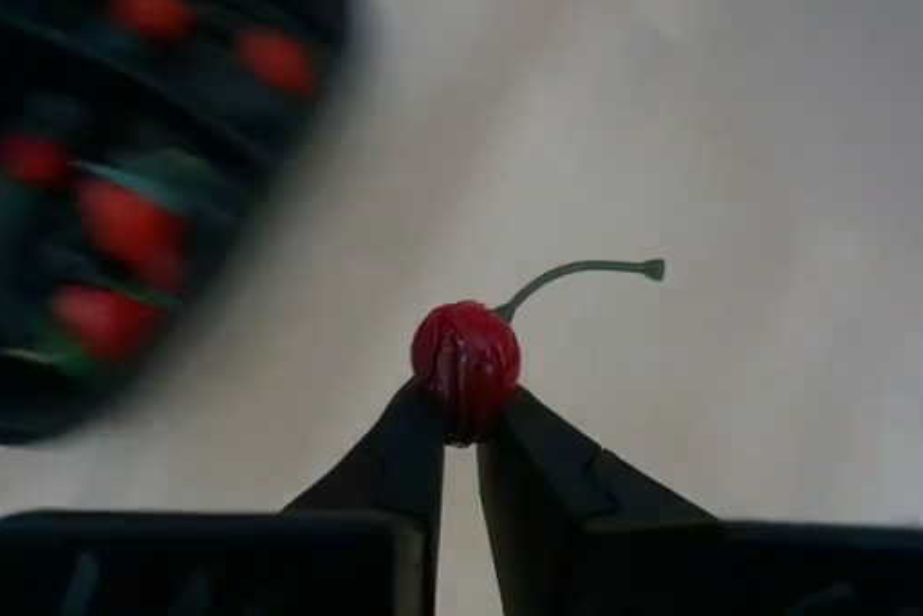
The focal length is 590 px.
- the red strawberry at x=107, y=320 - width: 0.022 metres
- sensor-to-red strawberry at x=107, y=320 distance: 0.219 metres
- the red strawberry at x=107, y=320 measured length: 0.038 metres
